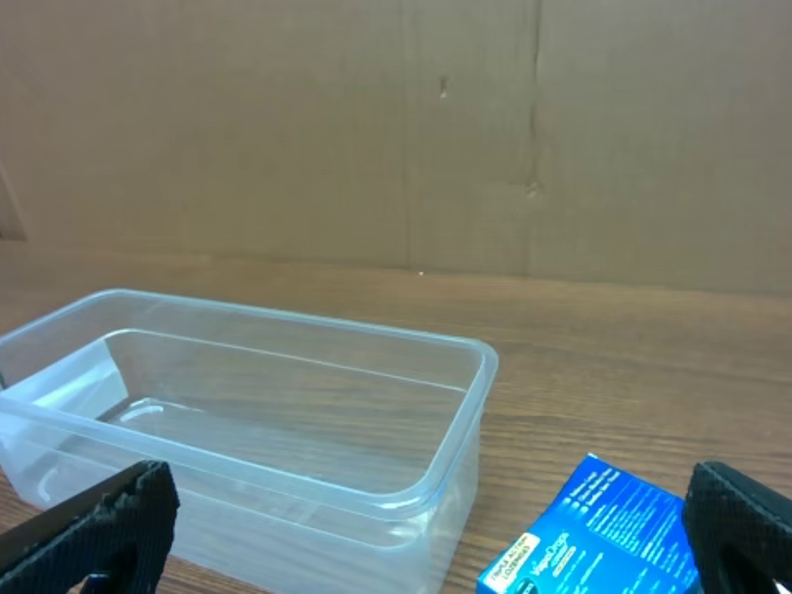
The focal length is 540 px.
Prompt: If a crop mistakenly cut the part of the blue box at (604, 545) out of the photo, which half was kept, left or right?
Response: left

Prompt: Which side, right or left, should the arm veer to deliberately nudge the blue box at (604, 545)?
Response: right

